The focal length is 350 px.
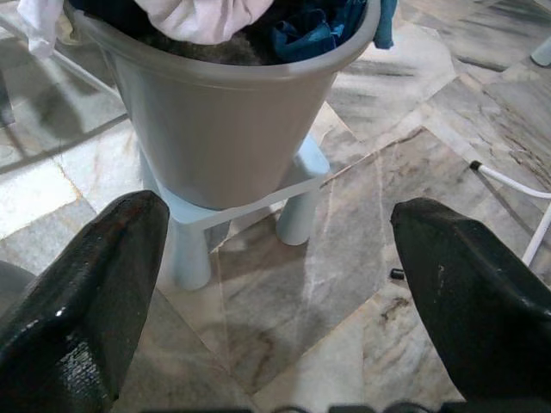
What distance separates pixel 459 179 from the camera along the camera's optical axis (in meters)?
1.083

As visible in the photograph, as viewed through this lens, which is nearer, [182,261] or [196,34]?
[196,34]

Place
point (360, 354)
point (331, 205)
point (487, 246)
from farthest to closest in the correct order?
point (331, 205)
point (360, 354)
point (487, 246)

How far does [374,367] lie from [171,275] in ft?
1.635

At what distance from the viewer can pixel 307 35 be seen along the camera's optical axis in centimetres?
34.6

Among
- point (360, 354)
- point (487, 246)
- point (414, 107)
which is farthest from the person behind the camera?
point (414, 107)

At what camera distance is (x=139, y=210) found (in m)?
0.083

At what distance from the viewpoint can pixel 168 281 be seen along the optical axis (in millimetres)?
806

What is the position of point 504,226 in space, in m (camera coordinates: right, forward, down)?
(0.681, 1.026, 0.069)

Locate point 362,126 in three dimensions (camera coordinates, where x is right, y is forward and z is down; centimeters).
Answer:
(28.8, 111.8, -24.4)

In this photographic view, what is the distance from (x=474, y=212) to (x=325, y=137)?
491 mm

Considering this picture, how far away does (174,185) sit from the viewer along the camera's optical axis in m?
0.560

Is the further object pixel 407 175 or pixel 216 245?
pixel 407 175

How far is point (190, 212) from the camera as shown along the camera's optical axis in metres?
0.595

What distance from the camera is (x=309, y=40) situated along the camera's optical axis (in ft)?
1.126

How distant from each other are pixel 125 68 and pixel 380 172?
0.859 metres

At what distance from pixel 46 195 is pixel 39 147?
0.495ft

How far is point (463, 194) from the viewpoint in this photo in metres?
1.060

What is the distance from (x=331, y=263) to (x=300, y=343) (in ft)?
0.680

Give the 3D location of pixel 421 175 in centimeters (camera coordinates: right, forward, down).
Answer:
(45.5, 106.5, -8.2)

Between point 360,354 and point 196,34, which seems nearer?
point 196,34

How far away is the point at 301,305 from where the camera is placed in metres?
0.825

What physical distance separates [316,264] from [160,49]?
26.56 inches
